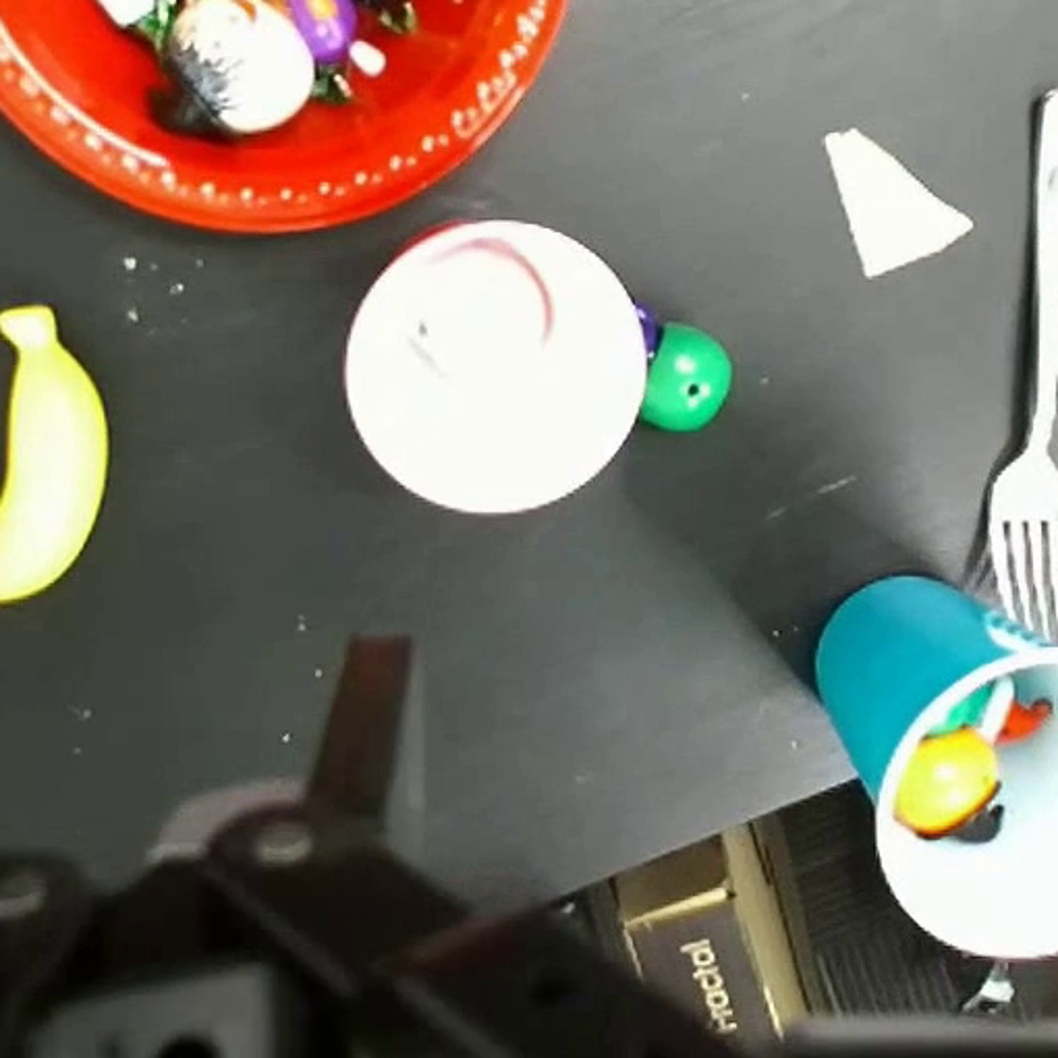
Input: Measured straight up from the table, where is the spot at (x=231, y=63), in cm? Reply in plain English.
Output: Measured up from the table, the spot at (x=231, y=63) is at 6.2 cm.
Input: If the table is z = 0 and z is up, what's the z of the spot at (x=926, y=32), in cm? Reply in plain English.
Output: Relative to the table, the height of the spot at (x=926, y=32) is 0.0 cm.
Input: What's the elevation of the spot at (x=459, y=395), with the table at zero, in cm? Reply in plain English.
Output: Relative to the table, the height of the spot at (x=459, y=395) is 3.9 cm.
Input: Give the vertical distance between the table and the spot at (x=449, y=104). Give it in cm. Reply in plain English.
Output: Measured up from the table, the spot at (x=449, y=104) is at 5.1 cm.
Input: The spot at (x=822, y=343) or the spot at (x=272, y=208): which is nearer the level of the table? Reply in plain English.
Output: The one that's lower is the spot at (x=822, y=343).
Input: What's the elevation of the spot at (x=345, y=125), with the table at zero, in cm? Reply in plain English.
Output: The spot at (x=345, y=125) is 3.6 cm above the table.
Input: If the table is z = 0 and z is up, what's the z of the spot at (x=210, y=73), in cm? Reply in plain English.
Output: The spot at (x=210, y=73) is 6.1 cm above the table.
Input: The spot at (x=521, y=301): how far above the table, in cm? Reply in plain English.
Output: Measured up from the table, the spot at (x=521, y=301) is at 2.5 cm.
